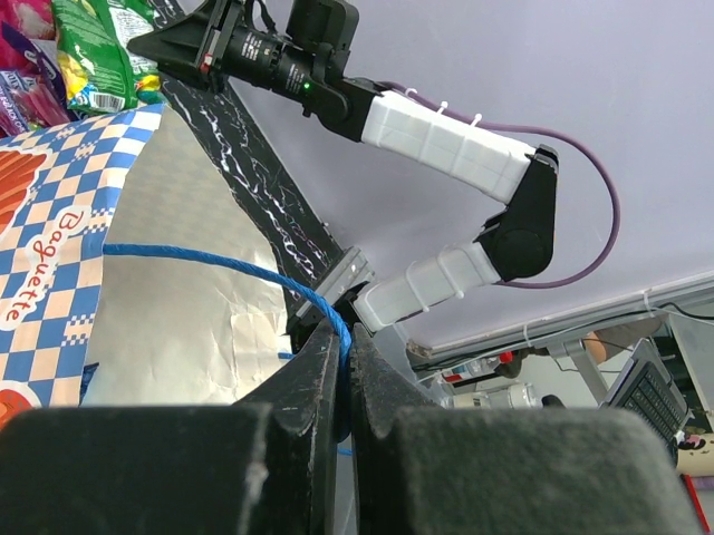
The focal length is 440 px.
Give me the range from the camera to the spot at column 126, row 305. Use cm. 41.1 cm.
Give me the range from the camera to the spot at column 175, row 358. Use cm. 40.2 cm.
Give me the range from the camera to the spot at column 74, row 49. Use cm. 41.7 cm.
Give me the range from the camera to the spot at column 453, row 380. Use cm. 97.5 cm.
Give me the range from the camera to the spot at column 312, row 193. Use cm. 86.6 cm.
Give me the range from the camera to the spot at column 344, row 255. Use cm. 89.1 cm.
